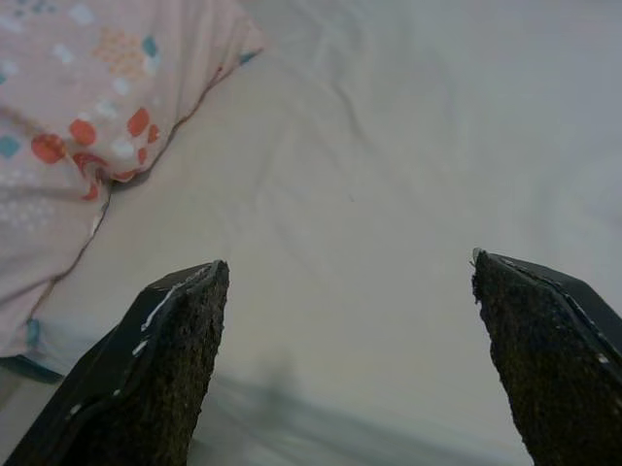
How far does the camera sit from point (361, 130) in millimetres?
505

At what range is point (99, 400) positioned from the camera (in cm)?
5.6

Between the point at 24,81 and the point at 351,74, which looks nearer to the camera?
the point at 24,81

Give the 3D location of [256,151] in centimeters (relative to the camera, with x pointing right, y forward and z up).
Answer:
(-7.3, 49.5, 10.4)

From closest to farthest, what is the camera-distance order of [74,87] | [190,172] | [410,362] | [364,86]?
[410,362]
[74,87]
[190,172]
[364,86]

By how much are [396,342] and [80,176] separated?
0.352m

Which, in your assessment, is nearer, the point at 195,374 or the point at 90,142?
the point at 195,374

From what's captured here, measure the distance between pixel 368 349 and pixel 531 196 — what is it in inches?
9.94

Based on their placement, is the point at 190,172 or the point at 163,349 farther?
the point at 190,172

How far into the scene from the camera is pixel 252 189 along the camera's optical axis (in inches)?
18.00

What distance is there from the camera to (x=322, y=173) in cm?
46.4

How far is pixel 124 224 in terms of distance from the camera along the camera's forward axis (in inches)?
17.50

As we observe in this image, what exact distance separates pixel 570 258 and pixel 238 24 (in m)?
0.548

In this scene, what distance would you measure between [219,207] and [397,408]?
0.278m

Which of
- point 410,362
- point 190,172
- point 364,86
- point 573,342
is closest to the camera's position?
point 573,342

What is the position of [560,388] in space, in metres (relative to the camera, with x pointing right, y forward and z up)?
(0.043, 0.068, -0.027)

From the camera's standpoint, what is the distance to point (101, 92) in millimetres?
401

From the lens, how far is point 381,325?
1.148 ft

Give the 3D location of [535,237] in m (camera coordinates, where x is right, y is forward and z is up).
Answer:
(0.224, 0.395, -0.003)

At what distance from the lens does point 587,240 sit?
0.390 meters

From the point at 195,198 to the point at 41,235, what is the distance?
0.156 meters

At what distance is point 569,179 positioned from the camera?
440 millimetres
